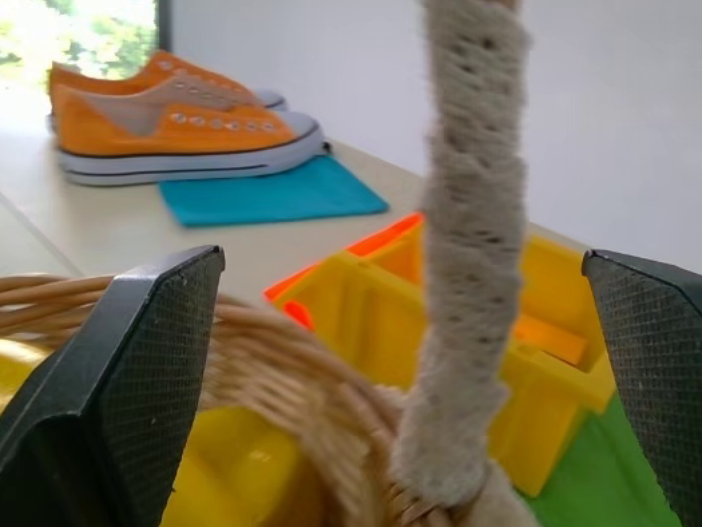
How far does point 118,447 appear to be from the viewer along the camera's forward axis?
6.1cm

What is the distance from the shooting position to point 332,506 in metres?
0.15

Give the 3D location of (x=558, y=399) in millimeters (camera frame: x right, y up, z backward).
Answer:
(90, -59, -232)

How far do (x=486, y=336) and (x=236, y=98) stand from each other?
50.6 cm

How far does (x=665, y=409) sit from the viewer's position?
0.08m

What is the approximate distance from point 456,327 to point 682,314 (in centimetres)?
4.4

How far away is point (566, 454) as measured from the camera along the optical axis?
266 millimetres

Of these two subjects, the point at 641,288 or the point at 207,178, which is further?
the point at 207,178

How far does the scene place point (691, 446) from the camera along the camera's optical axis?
0.07m

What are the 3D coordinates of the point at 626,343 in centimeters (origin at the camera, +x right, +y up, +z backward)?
(4.5, -1.3, -8.6)

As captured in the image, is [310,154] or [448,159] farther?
[310,154]

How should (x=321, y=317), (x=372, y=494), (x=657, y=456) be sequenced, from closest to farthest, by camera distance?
1. (x=657, y=456)
2. (x=372, y=494)
3. (x=321, y=317)

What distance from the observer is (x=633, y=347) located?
8.4 cm

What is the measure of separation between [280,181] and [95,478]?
51.3cm

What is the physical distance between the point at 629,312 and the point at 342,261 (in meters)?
0.20

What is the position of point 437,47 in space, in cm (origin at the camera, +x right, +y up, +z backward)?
(1.5, 3.6, -8.7)

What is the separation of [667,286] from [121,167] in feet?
1.60

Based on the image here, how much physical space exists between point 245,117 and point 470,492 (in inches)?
19.32

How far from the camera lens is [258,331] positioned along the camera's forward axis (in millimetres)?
194

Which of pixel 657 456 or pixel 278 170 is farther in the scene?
pixel 278 170

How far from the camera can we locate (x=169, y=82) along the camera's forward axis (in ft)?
1.66

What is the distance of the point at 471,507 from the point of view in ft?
0.40

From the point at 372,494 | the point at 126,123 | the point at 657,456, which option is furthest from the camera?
the point at 126,123
